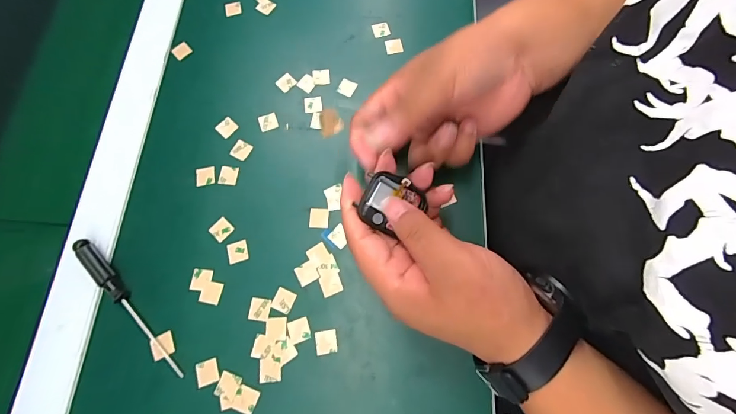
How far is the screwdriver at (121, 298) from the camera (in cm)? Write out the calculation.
Edge pixels: (78, 240), (182, 379)
True span across the view ~ 13.0 cm
Span in pixels = sqrt((182 - 78)**2 + (379 - 240)**2) = 174 px
Focal length ~ 380 px
Distance = focal length * true span / span in pixels = 380 * 13.0 / 174 = 28.4 cm
